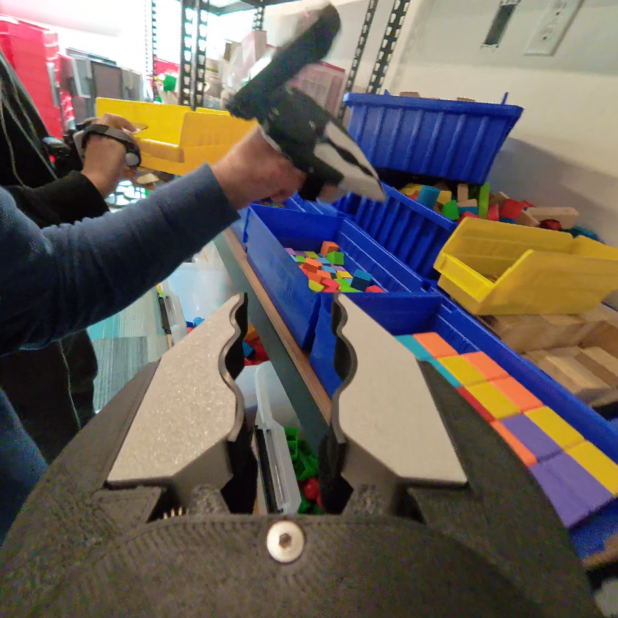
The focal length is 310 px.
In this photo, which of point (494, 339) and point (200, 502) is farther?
point (494, 339)

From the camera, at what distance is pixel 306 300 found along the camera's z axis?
0.401 m

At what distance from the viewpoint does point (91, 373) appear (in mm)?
857

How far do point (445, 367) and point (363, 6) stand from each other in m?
1.484

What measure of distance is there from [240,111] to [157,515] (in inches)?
14.25

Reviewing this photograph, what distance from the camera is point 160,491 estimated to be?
0.056 metres

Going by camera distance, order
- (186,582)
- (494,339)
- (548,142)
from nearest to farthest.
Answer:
(186,582), (494,339), (548,142)

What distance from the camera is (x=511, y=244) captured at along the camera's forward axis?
0.508 meters

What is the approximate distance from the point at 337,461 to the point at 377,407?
1.7cm

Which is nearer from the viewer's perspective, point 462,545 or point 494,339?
point 462,545

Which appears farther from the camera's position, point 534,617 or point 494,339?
point 494,339

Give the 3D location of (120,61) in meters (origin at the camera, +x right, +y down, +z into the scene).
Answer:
(-1.929, -2.481, 3.205)

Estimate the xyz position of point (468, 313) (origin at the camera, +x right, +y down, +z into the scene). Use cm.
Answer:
(22.1, 1.0, 45.3)

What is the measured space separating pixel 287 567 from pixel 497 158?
3.322 feet

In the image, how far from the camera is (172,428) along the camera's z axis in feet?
0.223

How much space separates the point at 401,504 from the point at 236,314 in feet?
0.255

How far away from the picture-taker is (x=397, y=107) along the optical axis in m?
0.543

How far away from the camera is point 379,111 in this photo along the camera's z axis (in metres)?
0.558

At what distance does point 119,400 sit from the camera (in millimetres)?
75

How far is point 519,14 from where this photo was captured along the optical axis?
2.618 feet

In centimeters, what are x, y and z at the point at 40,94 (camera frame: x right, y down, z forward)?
(-248.6, -195.2, 284.4)

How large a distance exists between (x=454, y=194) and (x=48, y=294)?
612 mm

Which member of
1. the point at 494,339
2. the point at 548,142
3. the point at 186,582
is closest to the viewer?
the point at 186,582
